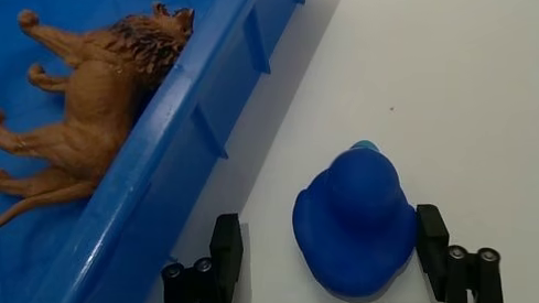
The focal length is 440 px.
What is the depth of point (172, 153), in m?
0.143
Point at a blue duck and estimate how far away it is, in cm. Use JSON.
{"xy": [357, 197], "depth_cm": 14.9}
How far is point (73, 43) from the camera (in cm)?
18.2
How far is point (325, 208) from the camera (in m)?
0.162
